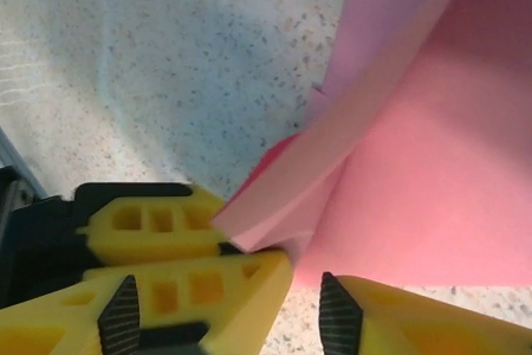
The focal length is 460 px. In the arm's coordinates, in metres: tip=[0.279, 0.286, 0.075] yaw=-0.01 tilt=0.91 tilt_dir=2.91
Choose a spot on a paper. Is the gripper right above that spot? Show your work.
Paper: at (458, 133)
Where the gripper would land: (412, 201)
Error right in the image ≈ 0.010 m
Error up in the image ≈ 0.023 m
Image right, in the arm's axes = (cos(yaw), sin(yaw)) = (cos(-0.01), sin(-0.01)) = (1.000, -0.010)
Image up, in the arm's axes = (-sin(yaw), cos(yaw)) = (0.010, 1.000)
Move = error right × image right + error up × image up = 0.010 × (1.000, -0.010) + 0.023 × (0.010, 1.000) = (0.010, 0.023) m
Target = tip + move = (0.279, 0.286) + (0.010, 0.023) = (0.289, 0.309) m
Distance to move = √(0.010² + 0.023²) = 0.025 m
Lined up (within 0.02 m)? 0.025 ≥ 0.02, so no
